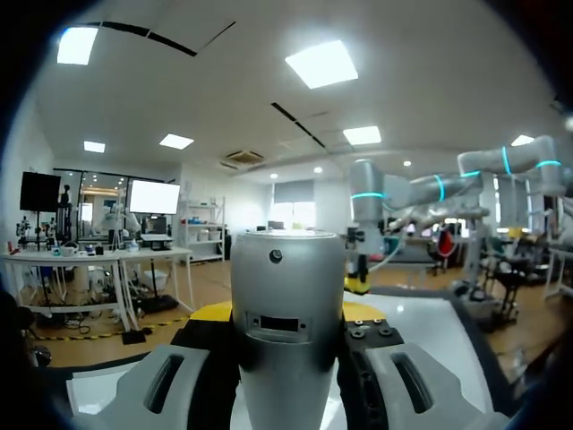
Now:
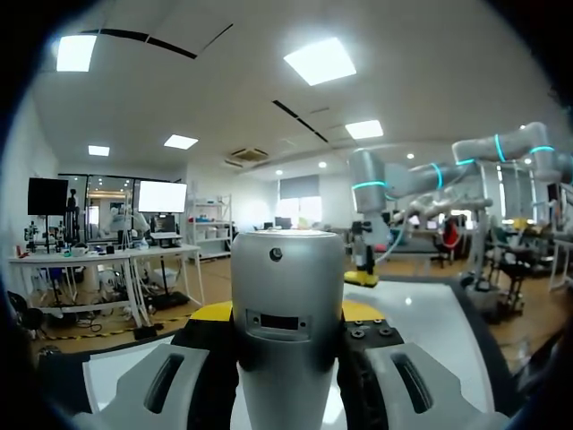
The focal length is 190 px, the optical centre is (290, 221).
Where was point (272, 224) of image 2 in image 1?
[265, 228]
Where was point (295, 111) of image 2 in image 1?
[294, 114]
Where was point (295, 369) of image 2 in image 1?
moved
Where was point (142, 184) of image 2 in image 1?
[135, 183]
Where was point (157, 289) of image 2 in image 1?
[146, 292]
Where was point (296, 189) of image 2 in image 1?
[291, 193]
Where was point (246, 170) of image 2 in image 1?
[241, 173]
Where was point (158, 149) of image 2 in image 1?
[154, 147]
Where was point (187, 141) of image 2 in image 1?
[183, 141]
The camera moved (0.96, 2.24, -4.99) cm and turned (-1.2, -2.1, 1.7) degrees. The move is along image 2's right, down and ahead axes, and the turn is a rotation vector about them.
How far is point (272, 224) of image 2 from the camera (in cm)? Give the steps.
Match in image 1: (265, 228)
Lens distortion: small
Without the rotation = (265, 228) rotated by (1.2, 2.1, -1.7) degrees = (272, 225)
Parallax in y = 225 - 224 = 1 px, too small to triangulate
Depth: about 633.0 cm
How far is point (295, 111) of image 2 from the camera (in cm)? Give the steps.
Match in image 1: (294, 114)
Lens distortion: too large to triangulate
Depth: about 252.6 cm
